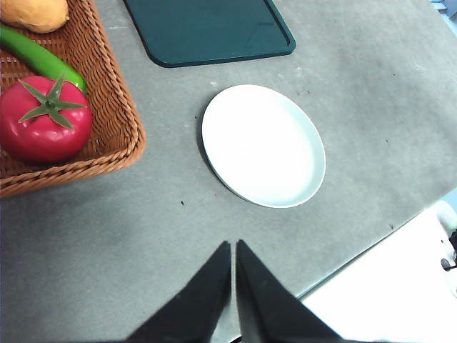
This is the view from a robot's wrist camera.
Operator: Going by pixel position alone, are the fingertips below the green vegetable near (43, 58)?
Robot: yes
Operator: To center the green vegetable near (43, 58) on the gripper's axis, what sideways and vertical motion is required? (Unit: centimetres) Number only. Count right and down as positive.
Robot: [-19.6, -6.3]
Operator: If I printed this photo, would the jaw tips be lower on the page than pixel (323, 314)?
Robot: no
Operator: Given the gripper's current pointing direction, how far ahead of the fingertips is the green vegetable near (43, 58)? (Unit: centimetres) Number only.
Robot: 24.7
